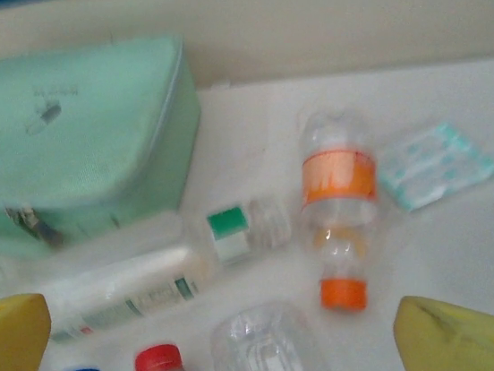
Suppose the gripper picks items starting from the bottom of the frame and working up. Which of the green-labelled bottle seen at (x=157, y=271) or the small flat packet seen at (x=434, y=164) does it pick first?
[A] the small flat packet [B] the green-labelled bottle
B
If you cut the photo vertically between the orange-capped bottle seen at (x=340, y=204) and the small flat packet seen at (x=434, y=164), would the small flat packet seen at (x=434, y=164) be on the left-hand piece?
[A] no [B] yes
A
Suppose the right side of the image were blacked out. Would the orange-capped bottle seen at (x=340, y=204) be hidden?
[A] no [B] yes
B
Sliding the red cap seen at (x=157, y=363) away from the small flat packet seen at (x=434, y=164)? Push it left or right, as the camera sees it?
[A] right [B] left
B
